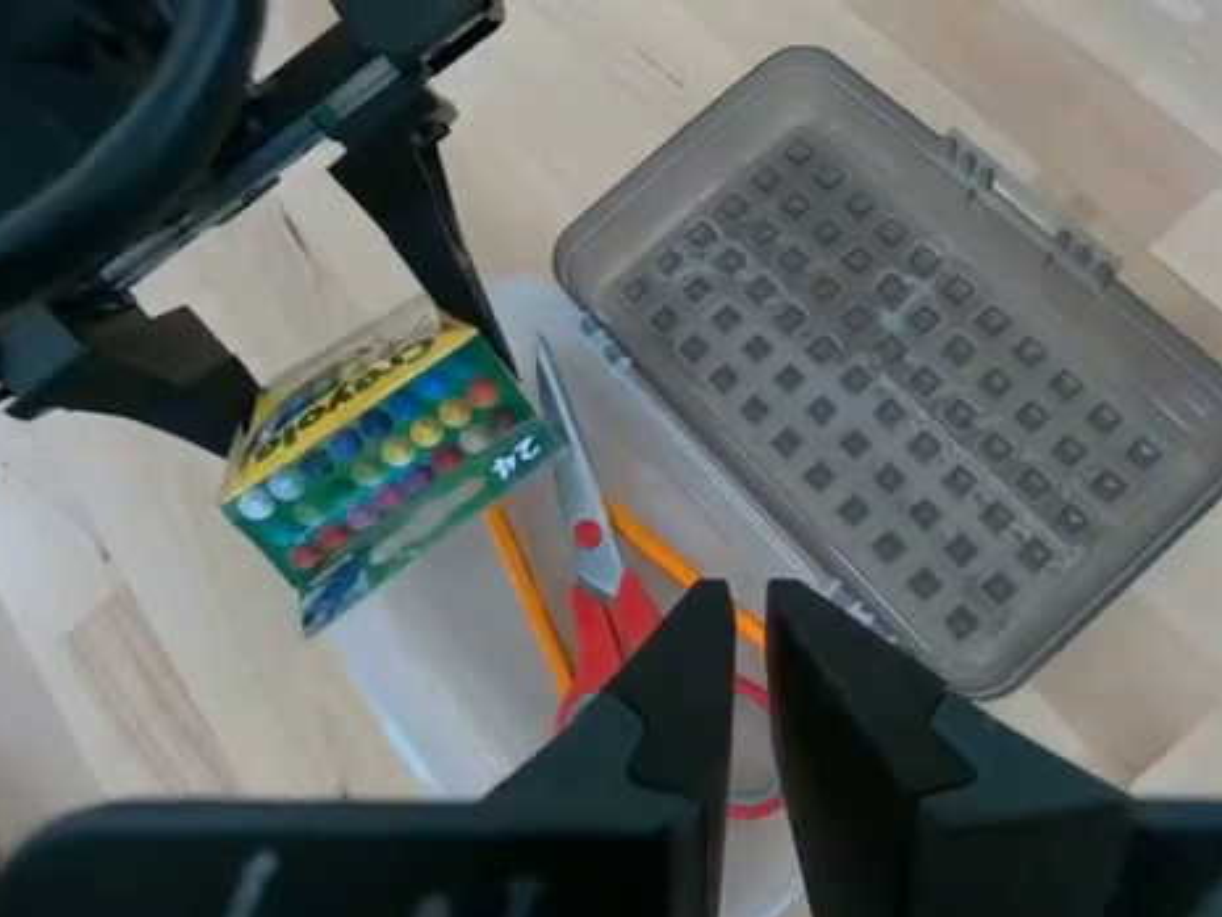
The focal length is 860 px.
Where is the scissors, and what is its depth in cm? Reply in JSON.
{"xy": [616, 613], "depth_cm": 30.9}
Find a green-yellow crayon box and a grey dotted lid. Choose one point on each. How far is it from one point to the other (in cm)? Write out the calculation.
Green-yellow crayon box: at (395, 434), depth ≈ 20.2 cm
Grey dotted lid: at (984, 432), depth ≈ 30.7 cm
Gap in the image plane ≈ 17.6 cm
Depth gap = 30.7 − 20.2 = 10.5 cm
Distance = √(gap in the image plane² + depth gap²) = √(17.6² + 10.5²) = 20.5 cm
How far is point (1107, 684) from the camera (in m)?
0.278
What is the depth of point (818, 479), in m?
0.312
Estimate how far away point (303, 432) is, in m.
0.203
